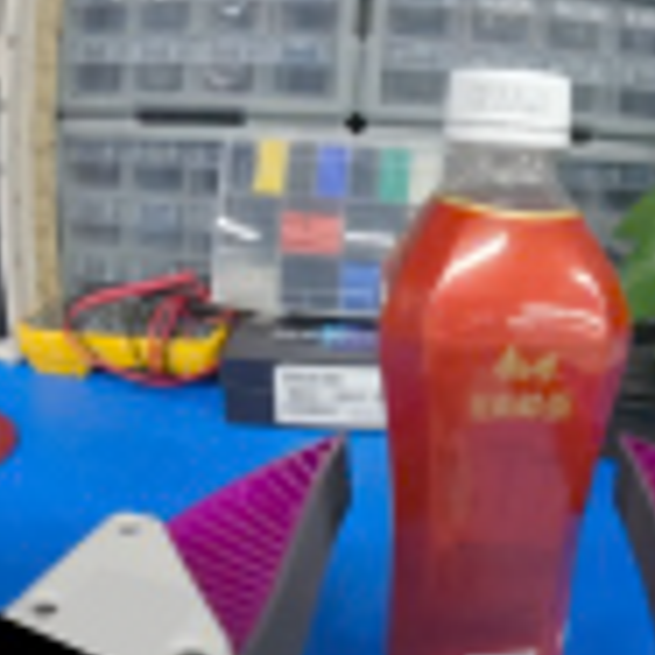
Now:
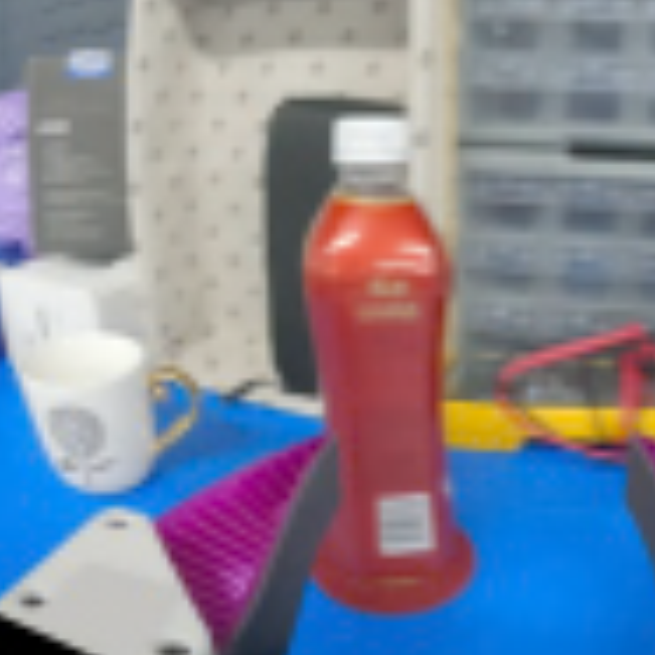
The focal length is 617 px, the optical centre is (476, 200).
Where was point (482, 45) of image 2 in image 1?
[81, 29]
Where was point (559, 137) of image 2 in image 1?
[130, 105]
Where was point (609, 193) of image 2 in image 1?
[169, 153]
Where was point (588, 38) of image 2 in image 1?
[158, 18]
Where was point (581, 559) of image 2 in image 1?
[88, 455]
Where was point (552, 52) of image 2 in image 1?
[133, 32]
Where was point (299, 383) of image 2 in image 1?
out of view
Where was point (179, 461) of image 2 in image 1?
out of view
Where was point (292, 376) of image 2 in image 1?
out of view
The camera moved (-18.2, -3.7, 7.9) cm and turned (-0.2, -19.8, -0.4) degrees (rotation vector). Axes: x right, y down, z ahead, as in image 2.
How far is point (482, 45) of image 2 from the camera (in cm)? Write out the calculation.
In image 1: (81, 29)
Lens distortion: too large to triangulate
Depth ≈ 46.0 cm
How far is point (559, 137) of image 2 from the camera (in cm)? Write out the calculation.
In image 1: (130, 105)
Lens distortion: too large to triangulate
Depth ≈ 45.9 cm
